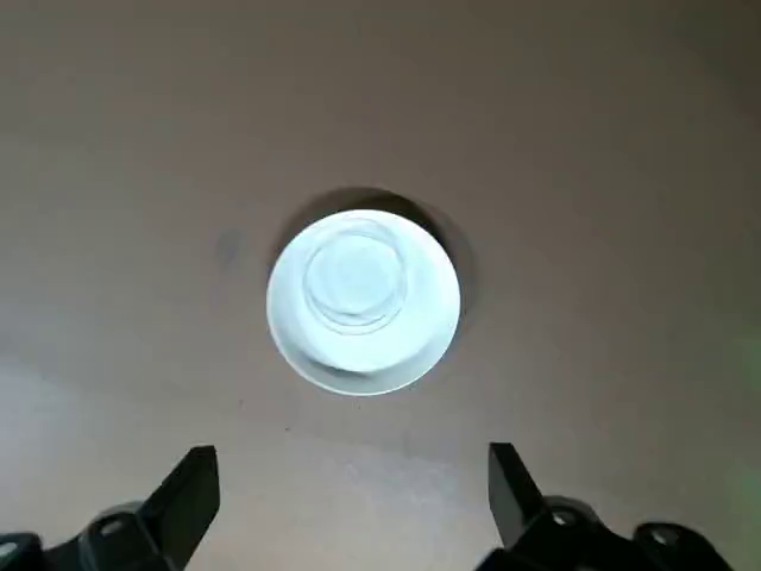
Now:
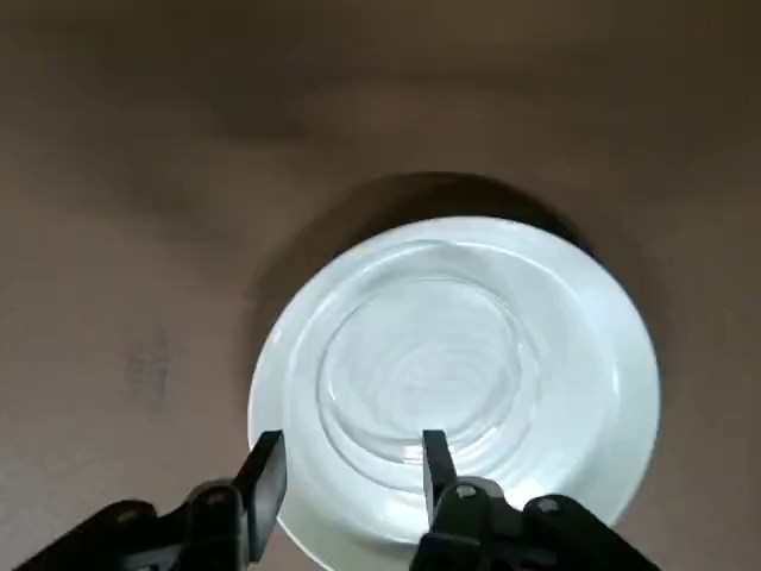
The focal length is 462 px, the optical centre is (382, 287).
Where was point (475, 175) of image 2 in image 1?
[397, 195]
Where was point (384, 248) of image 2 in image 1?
[348, 219]
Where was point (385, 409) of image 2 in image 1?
[335, 296]
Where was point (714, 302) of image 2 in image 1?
[502, 279]
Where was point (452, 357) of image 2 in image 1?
[371, 277]
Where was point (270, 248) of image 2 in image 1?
[296, 208]
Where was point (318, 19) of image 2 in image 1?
[339, 111]
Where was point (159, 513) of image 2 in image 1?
[214, 326]
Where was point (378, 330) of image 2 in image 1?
[339, 257]
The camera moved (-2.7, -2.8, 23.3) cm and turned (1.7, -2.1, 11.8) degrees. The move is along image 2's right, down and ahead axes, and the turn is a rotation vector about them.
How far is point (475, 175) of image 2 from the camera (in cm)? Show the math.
Same point in image 1: (397, 195)
Lens distortion: small
With the camera's turn undone = (397, 195) rotated by (-1.7, 2.1, -11.8) degrees = (396, 206)
Disparity in x = 396 − 475 = -79 px
Pixels from centre = 396 − 382 = 14 px
Depth = (focal length × move right − pixels from centre × move ahead) / disparity = (462 × (-2.7) − 14 × 23.3) / (-79) = (-1247.4 − 326.2) / (-79) = -1573.6 / (-79) = 19.9 cm
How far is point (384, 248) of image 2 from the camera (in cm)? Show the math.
Same point in image 1: (348, 219)
Lens distortion: small
With the camera's turn undone = (348, 219) rotated by (-1.7, 2.1, -11.8) degrees = (353, 240)
Disparity in x = 353 − 384 = -31 px
Pixels from centre = 353 − 382 = -29 px
Depth = (focal length × move right − pixels from centre × move ahead) / disparity = (462 × (-2.7) − (-29) × 23.3) / (-31) = (-1247.4 − (-675.7)) / (-31) = -571.7 / (-31) = 18.4 cm
